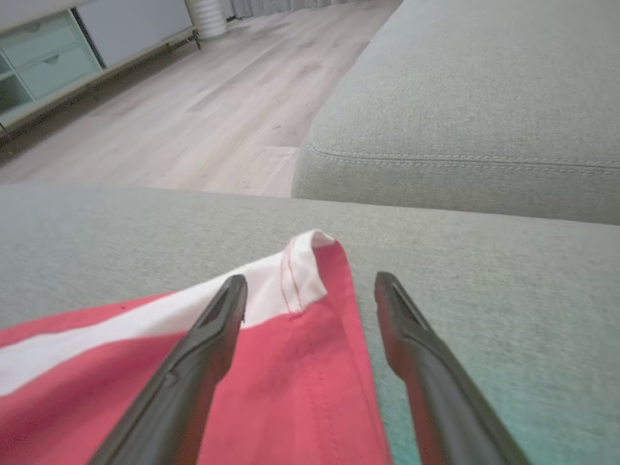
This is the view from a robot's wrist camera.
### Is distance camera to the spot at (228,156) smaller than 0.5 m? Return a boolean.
False

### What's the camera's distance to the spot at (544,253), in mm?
About 154 mm.

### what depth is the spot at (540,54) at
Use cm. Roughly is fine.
About 37 cm.

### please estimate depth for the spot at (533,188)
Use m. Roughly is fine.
About 0.28 m.

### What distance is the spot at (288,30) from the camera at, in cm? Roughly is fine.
About 250 cm.

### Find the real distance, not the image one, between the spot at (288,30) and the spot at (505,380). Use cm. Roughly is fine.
About 287 cm.

